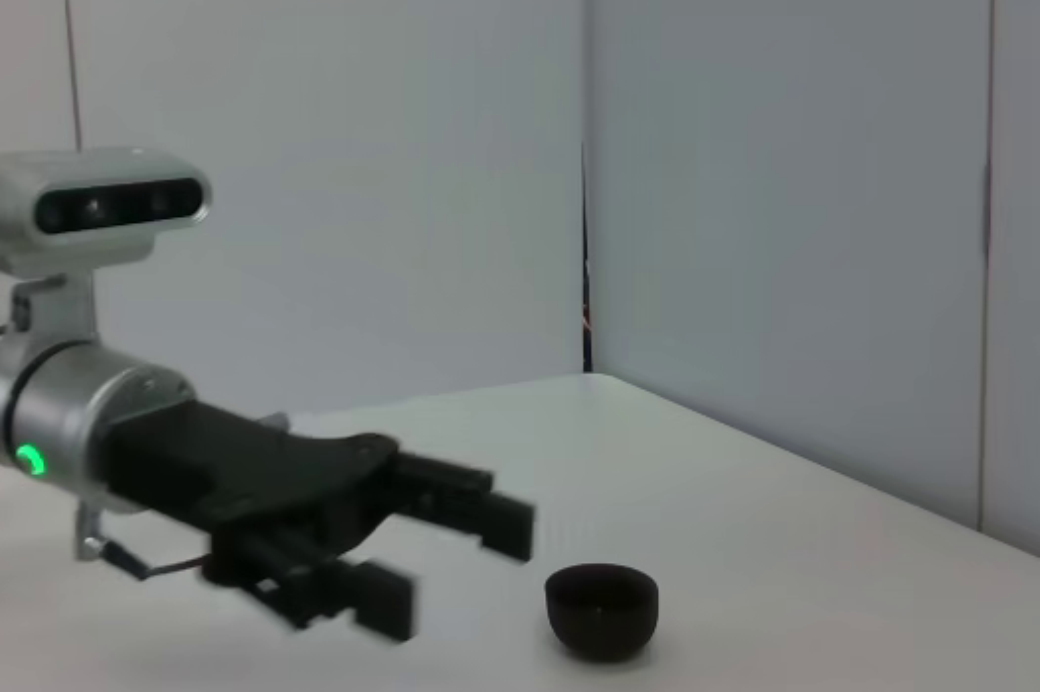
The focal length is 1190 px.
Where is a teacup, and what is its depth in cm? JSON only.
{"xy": [604, 611], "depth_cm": 51.0}
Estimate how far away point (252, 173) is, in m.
0.870
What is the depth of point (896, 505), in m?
0.705
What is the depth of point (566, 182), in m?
0.982
